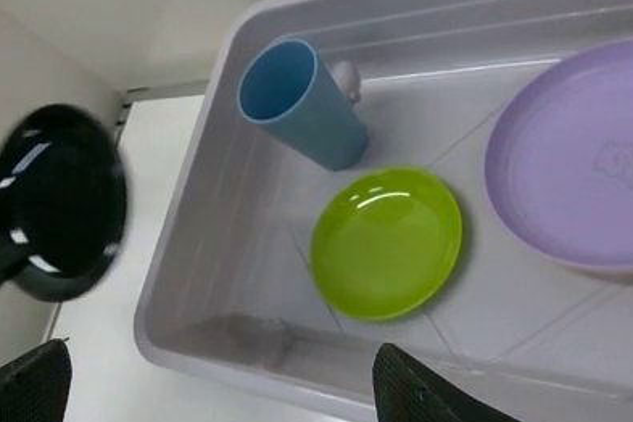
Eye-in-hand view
### In the frame, is the plastic bin at (622, 366) to the right or to the left of the blue cup?
Options: right | left
right

### Picture the camera frozen in place: which way must the lilac plate at (614, 161) move to reach the horizontal centre of the image?
Options: left | right
left

### Is the blue cup narrow enough for the fingers, given they open to 5 centimeters?
Options: No | Yes
No

### For reaching the lilac plate at (614, 161), does the green plate at (388, 231) go up or down in the picture?
Options: up | down
up

### one word, left or right: which side of the green plate at (388, 231) is the lilac plate at (614, 161) on in the picture?
Options: right | left
right

### In the frame, which way do you look from the plastic bin at (622, 366) to find the blue cup: down or up?
Options: down | up
up

